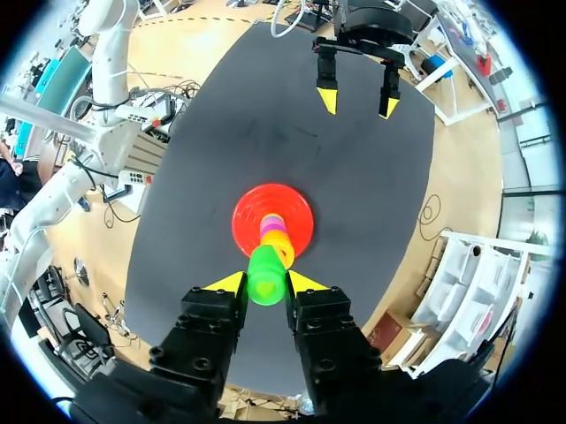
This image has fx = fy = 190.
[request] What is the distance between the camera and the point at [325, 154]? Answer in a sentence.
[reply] That's 39.2 centimetres.
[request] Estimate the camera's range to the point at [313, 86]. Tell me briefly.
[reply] Depth: 38.5 centimetres.
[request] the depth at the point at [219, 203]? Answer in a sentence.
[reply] It's roughly 40.6 centimetres from the lens.
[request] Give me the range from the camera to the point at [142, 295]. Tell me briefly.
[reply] Looks like 42.9 centimetres.
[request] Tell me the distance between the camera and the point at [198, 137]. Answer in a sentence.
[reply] Its depth is about 40.0 centimetres.
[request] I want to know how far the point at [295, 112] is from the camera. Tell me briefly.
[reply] Somewhere near 39.0 centimetres.
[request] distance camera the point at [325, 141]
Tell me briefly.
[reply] About 39.1 centimetres from the camera.
